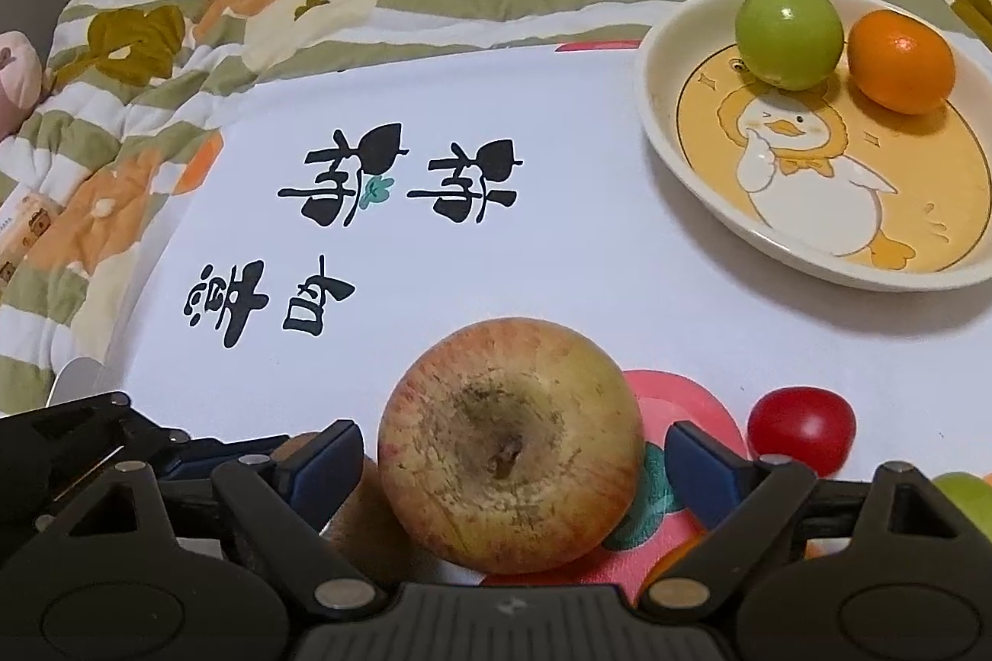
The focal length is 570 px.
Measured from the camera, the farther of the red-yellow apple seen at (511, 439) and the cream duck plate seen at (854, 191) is the cream duck plate.
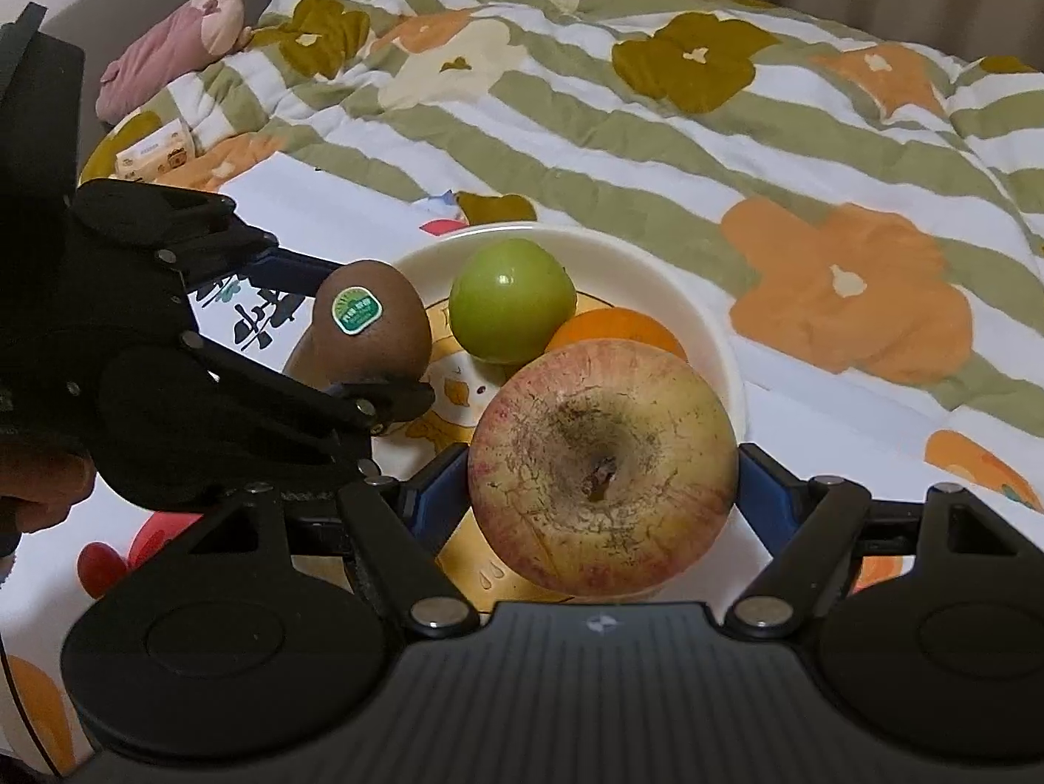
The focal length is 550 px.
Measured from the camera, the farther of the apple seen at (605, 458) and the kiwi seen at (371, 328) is the kiwi.
